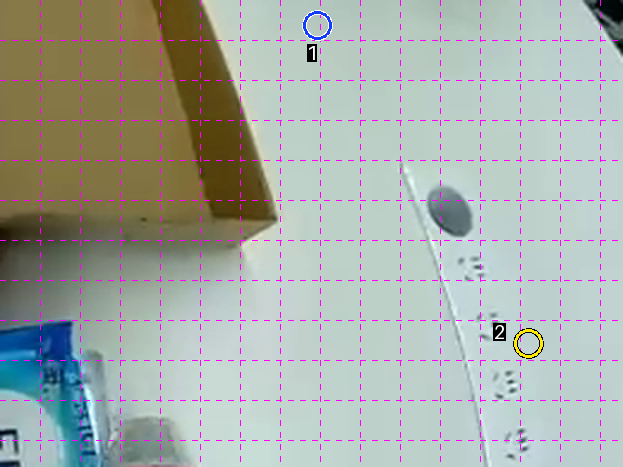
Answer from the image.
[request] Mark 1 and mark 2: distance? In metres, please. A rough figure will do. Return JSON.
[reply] {"estimate_m": 0.31}
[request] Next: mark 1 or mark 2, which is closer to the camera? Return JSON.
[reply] {"estimate": "mark 2"}
